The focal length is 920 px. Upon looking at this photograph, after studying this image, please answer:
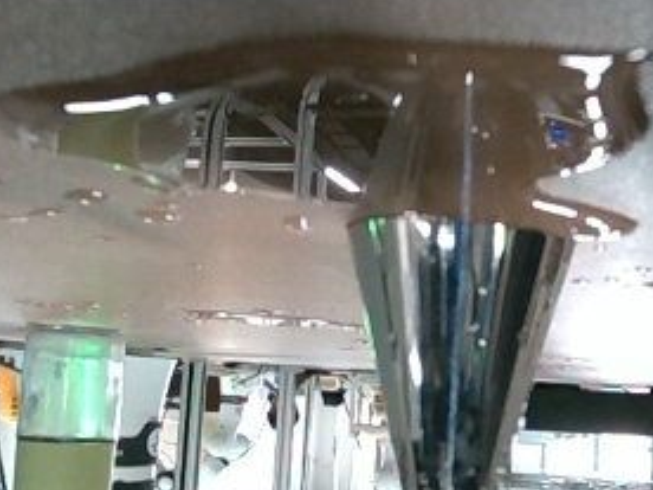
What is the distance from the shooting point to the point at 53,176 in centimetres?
14.4

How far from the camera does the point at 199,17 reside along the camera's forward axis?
77mm

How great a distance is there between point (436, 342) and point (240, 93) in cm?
6.9

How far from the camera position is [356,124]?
10.4 centimetres

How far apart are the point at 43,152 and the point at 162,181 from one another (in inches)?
0.70

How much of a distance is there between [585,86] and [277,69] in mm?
29

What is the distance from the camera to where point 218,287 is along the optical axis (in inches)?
12.14

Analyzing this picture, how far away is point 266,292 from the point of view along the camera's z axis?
317 millimetres

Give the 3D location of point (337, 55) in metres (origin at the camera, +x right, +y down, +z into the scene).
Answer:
(0.001, -0.017, 0.083)

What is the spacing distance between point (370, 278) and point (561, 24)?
9.2cm

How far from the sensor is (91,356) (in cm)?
72.5

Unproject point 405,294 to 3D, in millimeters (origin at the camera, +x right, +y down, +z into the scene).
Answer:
(13, 8, 153)

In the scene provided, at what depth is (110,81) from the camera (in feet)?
0.316

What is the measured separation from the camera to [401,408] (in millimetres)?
156

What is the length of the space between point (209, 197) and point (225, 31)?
7.2 cm

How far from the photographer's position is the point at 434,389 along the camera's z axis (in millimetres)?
151

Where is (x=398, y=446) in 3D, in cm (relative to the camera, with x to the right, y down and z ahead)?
(1.3, 3.5, 15.8)
